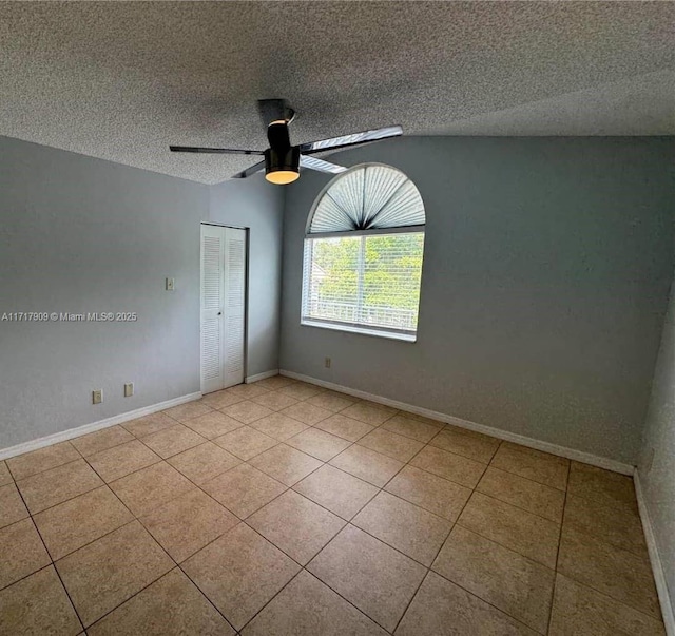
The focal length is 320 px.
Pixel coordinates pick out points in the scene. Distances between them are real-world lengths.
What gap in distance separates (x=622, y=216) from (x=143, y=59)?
3.20m

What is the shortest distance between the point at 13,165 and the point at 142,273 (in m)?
1.13

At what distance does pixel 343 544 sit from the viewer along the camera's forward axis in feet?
5.72

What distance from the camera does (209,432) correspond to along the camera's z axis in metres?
2.91

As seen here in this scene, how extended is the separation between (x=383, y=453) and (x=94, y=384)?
8.61 ft

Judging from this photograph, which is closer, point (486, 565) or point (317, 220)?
point (486, 565)

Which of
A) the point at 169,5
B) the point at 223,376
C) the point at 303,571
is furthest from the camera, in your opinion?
the point at 223,376

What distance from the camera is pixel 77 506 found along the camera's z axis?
1.94 m

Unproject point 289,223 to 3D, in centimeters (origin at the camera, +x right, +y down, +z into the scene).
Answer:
(-65, -129, 432)

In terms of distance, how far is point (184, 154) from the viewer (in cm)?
250

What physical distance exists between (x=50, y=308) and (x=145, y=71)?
207 centimetres

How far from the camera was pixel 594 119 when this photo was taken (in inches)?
85.3

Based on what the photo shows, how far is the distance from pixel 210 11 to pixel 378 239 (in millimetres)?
2729

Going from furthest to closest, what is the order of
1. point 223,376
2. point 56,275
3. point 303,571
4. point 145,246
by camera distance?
point 223,376
point 145,246
point 56,275
point 303,571

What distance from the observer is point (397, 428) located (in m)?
3.12

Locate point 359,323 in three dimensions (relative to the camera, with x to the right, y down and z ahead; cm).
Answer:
(27, 7, 394)

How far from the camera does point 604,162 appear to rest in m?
2.44

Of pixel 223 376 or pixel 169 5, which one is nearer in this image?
pixel 169 5

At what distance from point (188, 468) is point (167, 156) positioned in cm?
250

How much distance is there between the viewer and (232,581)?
151 cm

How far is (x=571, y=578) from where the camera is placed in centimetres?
159

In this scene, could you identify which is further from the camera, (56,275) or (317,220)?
(317,220)

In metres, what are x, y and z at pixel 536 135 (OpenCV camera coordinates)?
(1.66, -1.52, 2.65)
